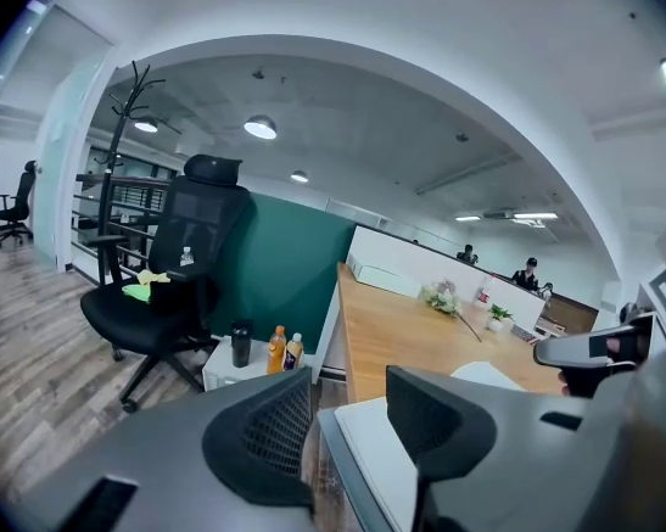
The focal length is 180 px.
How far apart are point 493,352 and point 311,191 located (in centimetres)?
544.7

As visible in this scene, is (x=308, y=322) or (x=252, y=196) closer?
(x=252, y=196)

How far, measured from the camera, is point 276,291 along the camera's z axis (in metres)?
0.99

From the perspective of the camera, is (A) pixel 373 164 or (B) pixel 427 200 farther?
(B) pixel 427 200

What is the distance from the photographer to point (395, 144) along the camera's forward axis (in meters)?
3.61

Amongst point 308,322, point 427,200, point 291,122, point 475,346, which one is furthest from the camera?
point 427,200

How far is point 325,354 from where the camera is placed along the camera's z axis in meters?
1.02

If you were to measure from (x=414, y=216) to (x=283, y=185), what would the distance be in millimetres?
4059

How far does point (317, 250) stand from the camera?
3.164 feet

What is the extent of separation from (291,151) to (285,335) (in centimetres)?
524.1

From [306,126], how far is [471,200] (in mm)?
4858

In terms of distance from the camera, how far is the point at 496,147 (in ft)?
7.42

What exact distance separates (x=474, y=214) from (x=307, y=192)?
16.919ft

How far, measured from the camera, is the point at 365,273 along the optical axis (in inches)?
23.28

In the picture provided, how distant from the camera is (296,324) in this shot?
103.1cm

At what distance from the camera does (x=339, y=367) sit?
1.04 m

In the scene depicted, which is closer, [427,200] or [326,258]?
[326,258]

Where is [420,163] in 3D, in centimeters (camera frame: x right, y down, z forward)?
(211.5, -258.5, 397.7)

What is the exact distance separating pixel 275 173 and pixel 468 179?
4.97 meters

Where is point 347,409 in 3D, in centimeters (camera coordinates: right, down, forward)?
(1.0, 12.0, 12.8)

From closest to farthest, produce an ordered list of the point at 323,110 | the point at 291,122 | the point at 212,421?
the point at 212,421 → the point at 323,110 → the point at 291,122

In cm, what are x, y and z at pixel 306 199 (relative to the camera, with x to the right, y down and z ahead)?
(-77.9, -192.3, 516.2)

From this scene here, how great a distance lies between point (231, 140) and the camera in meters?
4.17
